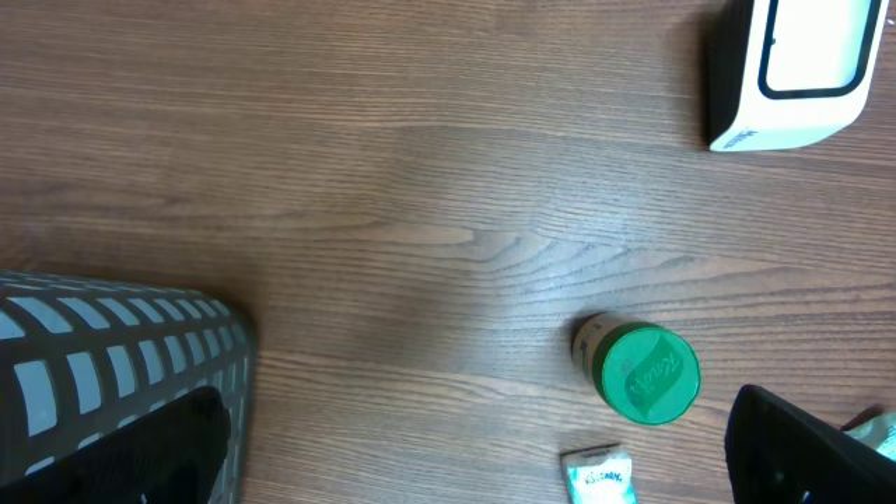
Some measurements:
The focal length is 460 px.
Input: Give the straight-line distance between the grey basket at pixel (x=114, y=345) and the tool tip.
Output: 182 mm.
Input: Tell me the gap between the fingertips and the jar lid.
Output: 245 mm.
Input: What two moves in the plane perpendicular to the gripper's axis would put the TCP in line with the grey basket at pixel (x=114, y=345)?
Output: Left 149 mm, down 53 mm.
